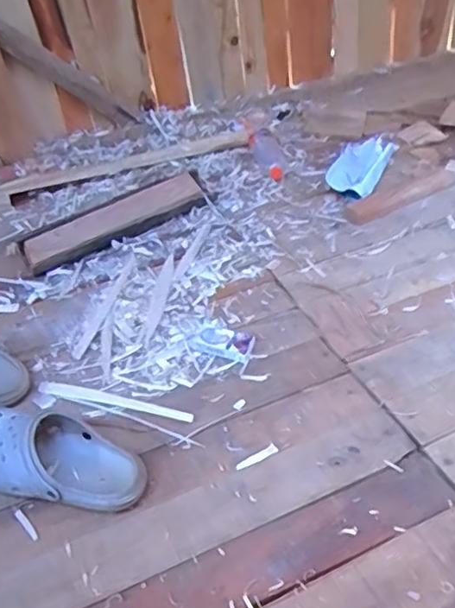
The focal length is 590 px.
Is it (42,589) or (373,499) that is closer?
(42,589)

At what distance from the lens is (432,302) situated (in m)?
1.056

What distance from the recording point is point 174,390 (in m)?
0.928

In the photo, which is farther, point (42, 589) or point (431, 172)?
point (431, 172)

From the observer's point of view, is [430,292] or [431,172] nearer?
[430,292]

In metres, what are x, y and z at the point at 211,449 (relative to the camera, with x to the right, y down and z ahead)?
(-0.024, 0.210, 0.839)

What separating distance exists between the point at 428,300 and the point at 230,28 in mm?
896

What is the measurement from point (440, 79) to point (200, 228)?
3.175ft

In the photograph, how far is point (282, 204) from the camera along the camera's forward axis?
130.6 centimetres

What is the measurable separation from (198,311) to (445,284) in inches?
18.06

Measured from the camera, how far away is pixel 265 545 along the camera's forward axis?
72.6 cm

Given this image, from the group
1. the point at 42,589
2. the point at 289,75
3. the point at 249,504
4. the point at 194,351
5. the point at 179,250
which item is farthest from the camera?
the point at 289,75

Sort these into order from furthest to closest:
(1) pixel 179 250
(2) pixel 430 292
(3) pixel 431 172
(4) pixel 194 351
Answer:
(3) pixel 431 172 > (1) pixel 179 250 > (2) pixel 430 292 > (4) pixel 194 351

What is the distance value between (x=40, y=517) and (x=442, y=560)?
1.689ft

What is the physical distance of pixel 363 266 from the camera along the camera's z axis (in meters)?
1.130

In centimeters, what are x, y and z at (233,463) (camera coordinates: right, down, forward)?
(0.9, 22.5, 82.0)

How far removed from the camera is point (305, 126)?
156.3 cm

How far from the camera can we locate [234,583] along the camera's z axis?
692mm

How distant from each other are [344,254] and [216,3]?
2.402 ft

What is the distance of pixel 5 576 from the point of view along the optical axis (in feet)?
2.308

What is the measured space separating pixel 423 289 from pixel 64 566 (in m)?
0.755

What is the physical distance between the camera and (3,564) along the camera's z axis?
28.31 inches

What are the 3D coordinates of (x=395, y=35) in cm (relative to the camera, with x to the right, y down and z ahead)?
(48.3, -76.5, 175.4)
